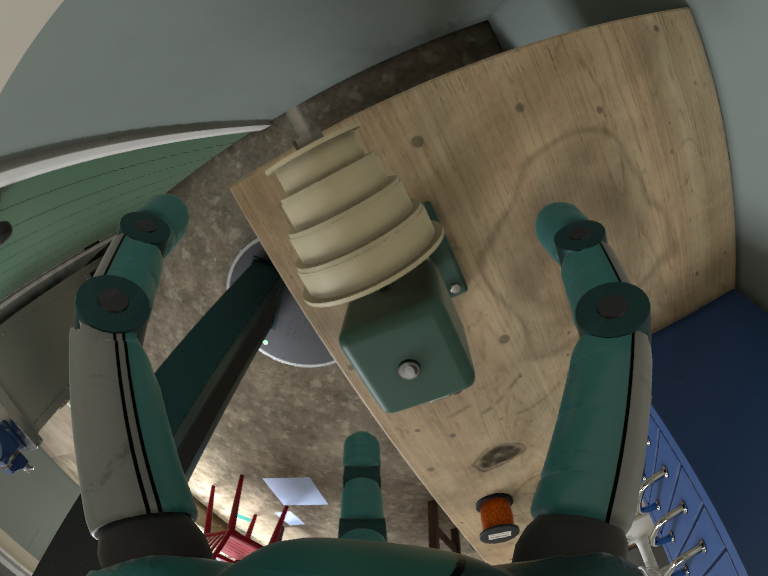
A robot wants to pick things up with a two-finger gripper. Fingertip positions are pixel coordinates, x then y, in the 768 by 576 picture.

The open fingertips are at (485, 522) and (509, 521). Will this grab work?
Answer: No

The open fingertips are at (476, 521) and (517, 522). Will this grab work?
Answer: Yes

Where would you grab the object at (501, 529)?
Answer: [[475, 526], [519, 517]]

